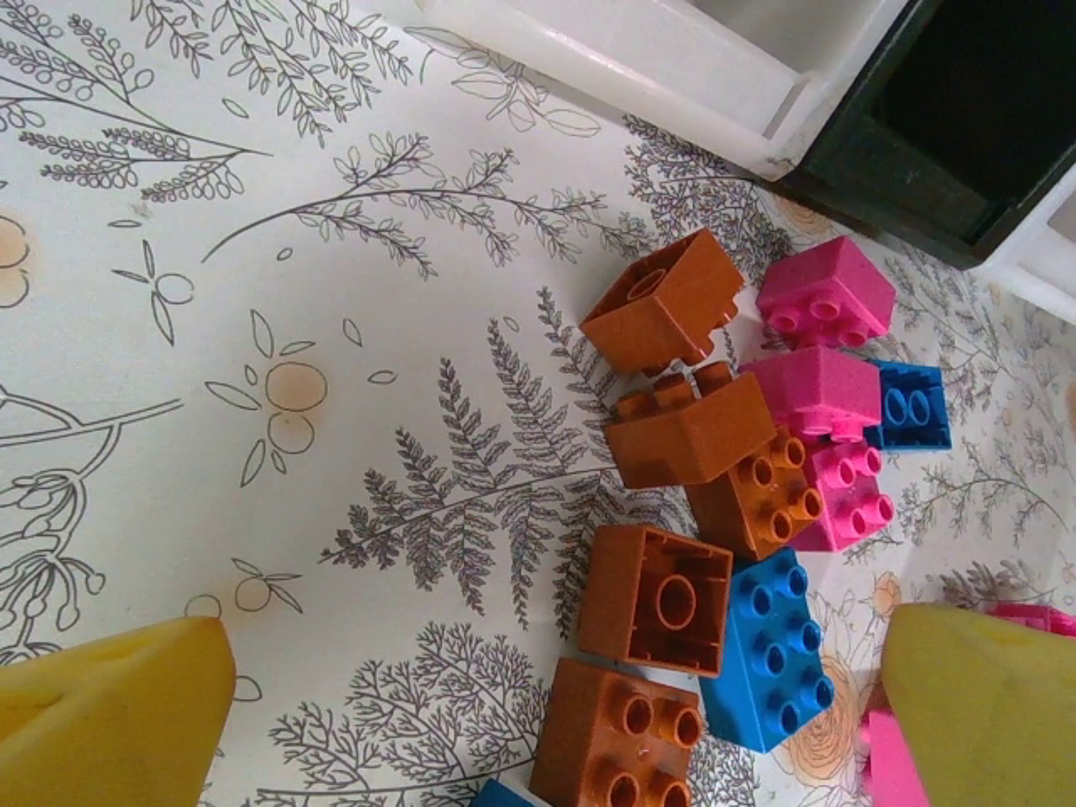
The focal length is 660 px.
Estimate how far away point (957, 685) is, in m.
0.08
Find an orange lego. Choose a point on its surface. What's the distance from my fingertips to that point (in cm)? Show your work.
Where the fingertips would meet: at (556, 644), depth ≈ 9.4 cm
Orange lego: at (675, 437), depth ≈ 16.3 cm
Forward = object depth - fingertip depth = 16.3 - 9.4 = 6.9 cm
Right of the fingertips ≈ 3.1 cm
Down from the fingertips ≈ -2.6 cm
Distance = √(forward² + right² + down²) = √(6.9² + 3.1² + (-2.6)²) = 8.0 cm
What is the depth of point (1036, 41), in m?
0.25
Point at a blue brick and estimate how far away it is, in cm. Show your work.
Position in the image: (770, 690)
Edge pixels: (738, 564), (778, 741)
Size in the image = √((778 - 738)² + (741 - 564)²) = 181 px
True size ≈ 4.7 cm
Distance = focal length · true size / size in the image = 660 · 4.7 / 181 = 17.1 cm
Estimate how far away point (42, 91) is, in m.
0.12
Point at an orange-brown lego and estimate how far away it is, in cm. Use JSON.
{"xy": [622, 732], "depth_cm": 14.5}
